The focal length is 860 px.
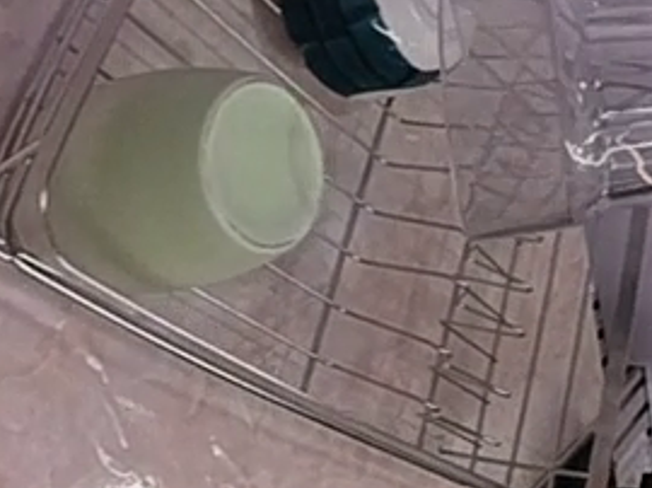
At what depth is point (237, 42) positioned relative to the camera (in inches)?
17.28

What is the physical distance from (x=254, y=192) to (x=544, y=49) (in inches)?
3.93

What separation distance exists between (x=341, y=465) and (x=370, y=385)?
5.1 centimetres

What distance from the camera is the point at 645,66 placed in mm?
231

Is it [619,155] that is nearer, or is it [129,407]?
[619,155]

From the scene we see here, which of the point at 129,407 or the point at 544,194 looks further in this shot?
the point at 129,407

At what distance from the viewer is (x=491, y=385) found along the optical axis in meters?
0.602

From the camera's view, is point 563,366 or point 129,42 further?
point 563,366

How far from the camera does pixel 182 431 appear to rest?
40.3 cm

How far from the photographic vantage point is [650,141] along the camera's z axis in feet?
0.755

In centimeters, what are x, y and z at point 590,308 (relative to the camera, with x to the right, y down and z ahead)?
(23.5, 5.8, 73.8)

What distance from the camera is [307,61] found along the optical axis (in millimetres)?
430

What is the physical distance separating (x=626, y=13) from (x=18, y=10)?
0.819 ft

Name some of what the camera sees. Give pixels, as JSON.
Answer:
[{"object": "clear glass", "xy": [578, 90]}]

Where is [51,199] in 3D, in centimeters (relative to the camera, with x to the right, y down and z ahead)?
(-9.4, -1.5, 28.4)

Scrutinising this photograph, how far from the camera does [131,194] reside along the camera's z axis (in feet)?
0.868

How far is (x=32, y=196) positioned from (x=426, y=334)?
35.4cm

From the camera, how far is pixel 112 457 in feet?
1.221
